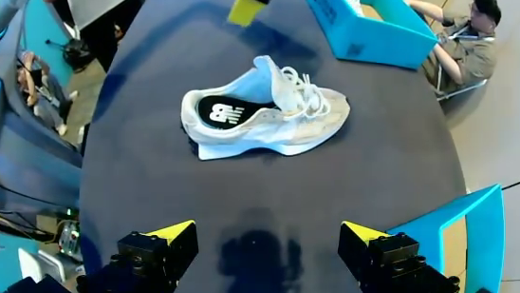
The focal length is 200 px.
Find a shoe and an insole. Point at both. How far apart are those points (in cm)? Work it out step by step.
Shoe: pixel (303, 123), depth ≈ 30.8 cm
Insole: pixel (226, 113), depth ≈ 29.4 cm
Offset across the image ≈ 11.8 cm
Depth offset = 30.8 - 29.4 = 1.4 cm
Straight-line distance = √(offset across the image² + depth offset²) = √(11.8² + 1.4²) = 11.9 cm
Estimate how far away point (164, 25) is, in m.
0.482
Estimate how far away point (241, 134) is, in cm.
27.7
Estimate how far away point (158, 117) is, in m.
0.368
